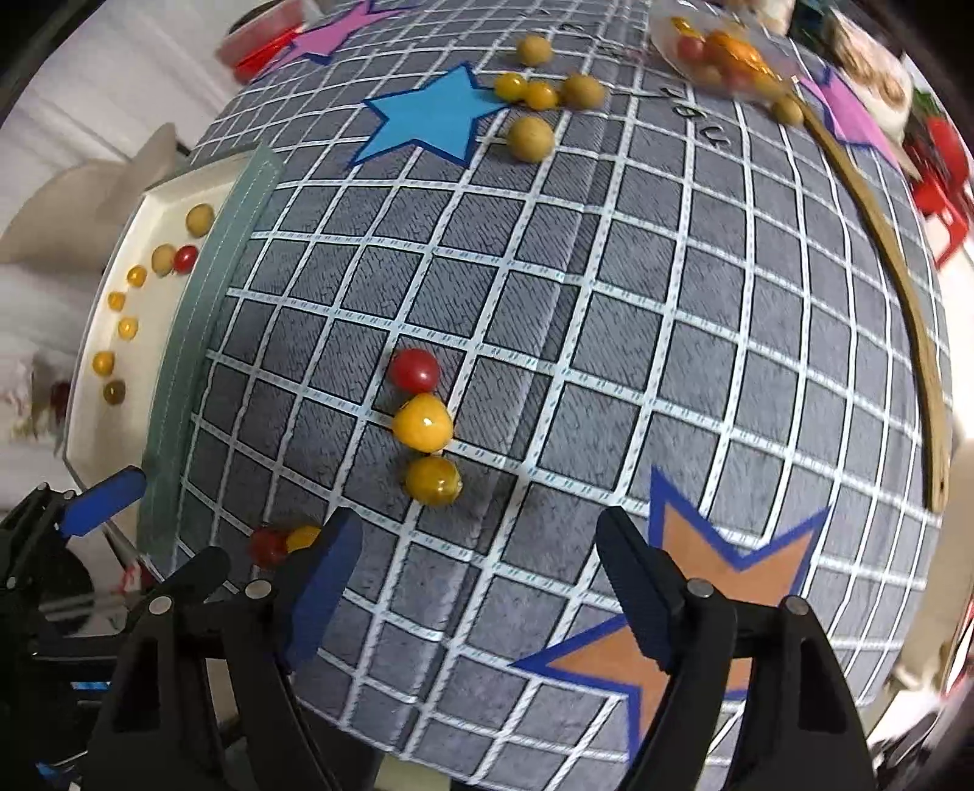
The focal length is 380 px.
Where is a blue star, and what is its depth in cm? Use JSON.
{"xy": [437, 116], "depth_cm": 18.8}
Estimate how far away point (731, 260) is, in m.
0.144
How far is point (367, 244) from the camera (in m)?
0.179
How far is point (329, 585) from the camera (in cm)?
8.4
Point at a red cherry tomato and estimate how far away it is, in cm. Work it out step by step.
Pixel: (414, 369)
Endpoints: (389, 371), (439, 371)
Span in the image = 439 - 389 = 50 px
Actual span ≈ 2.1 cm
Distance = focal length × actual span / span in the image = 380 × 2.1 / 50 = 16.0 cm
